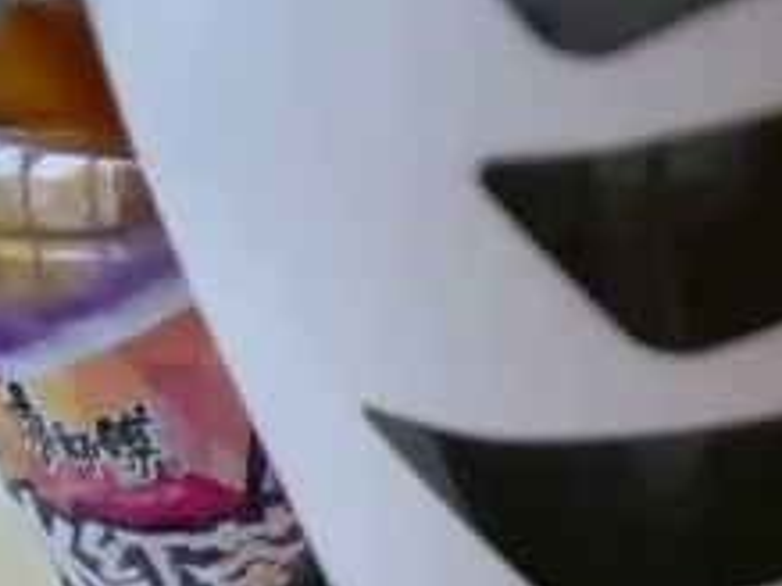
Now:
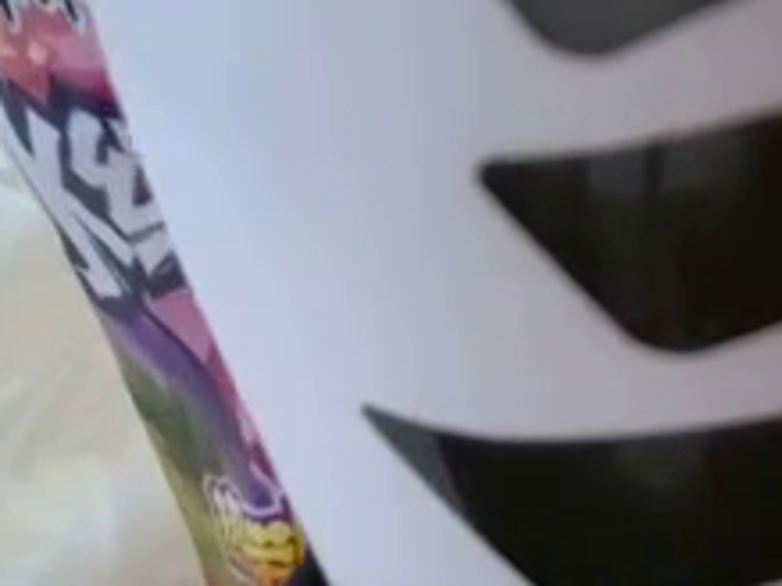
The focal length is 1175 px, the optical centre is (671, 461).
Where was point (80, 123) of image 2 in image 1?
[94, 528]
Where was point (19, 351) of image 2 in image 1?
out of view
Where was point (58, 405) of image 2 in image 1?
out of view
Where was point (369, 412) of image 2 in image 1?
on the gripper
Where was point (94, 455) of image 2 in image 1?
out of view
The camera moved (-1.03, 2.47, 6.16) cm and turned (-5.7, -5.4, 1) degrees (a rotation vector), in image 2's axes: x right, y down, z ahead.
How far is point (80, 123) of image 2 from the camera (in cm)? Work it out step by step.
Match in image 1: (94, 528)
Lens distortion: small
Corrected for the turn = (94, 528) rotated by (5.7, 5.4, -1) degrees = (227, 419)
Parallax in y = 419 - 123 = 296 px
Pixels from centre = 419 - 461 = -42 px
Depth = (focal length * move down - pixels from centre * move ahead) / parallax = (1175 * 2.47 - (-42) * 6.16) / 296 = (2902.25 - (-258.72)) / 296 = 3160.97 / 296 = 10.7 cm
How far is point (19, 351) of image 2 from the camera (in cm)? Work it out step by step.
Match in image 1: out of view, so can't triangulate
Estimated depth ~ 19.4 cm
